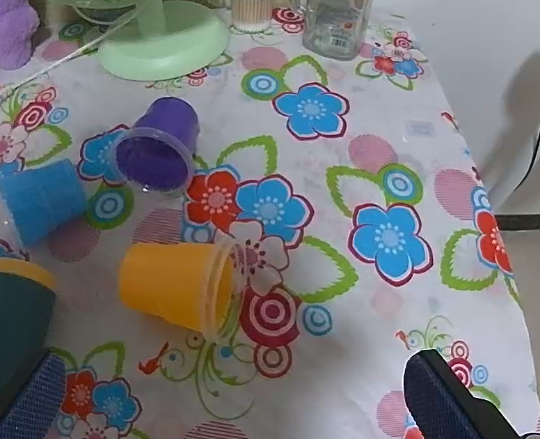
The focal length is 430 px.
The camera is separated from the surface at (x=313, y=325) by 34.1 centimeters.
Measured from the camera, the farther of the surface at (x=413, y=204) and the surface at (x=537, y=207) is the surface at (x=537, y=207).
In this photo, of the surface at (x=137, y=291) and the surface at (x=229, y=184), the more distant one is the surface at (x=229, y=184).
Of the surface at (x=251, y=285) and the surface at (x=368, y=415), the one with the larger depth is the surface at (x=251, y=285).
